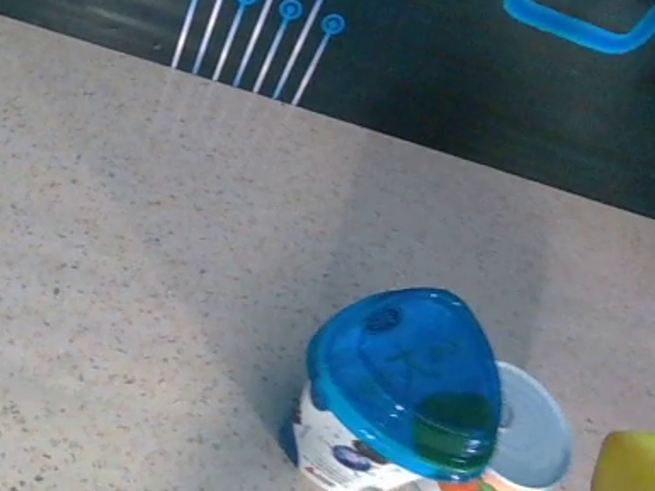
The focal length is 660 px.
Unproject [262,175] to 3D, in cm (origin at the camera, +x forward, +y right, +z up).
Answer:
(51.5, -5.1, 5.4)

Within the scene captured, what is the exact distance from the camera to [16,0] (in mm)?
501

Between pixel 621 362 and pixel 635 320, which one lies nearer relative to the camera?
pixel 621 362

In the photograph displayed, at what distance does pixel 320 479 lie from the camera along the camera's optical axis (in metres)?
0.370

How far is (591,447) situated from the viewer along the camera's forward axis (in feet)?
1.589

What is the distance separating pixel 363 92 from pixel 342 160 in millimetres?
67

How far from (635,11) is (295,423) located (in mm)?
423

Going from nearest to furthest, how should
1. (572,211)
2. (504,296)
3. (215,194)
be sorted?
(215,194), (504,296), (572,211)

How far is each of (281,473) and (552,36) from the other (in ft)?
1.331

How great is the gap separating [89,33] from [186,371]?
0.310 m

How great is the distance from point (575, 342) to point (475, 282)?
0.092 m

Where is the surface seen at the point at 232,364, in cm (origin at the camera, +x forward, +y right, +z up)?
(40.1, -5.9, -7.2)

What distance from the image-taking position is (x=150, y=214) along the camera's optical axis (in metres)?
0.444

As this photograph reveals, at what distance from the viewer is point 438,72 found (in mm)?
574

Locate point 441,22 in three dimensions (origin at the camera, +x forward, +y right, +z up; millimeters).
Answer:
(539, 90, 179)

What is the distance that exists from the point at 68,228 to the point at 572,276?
1.390 feet

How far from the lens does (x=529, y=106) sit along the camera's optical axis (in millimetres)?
606

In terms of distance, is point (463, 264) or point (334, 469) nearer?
point (334, 469)

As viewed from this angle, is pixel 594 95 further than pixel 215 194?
Yes

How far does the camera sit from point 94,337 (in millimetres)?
373

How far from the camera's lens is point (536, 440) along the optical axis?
38.6 centimetres

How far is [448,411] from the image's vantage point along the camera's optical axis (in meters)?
0.308

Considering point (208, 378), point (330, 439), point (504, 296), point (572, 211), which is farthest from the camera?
point (572, 211)
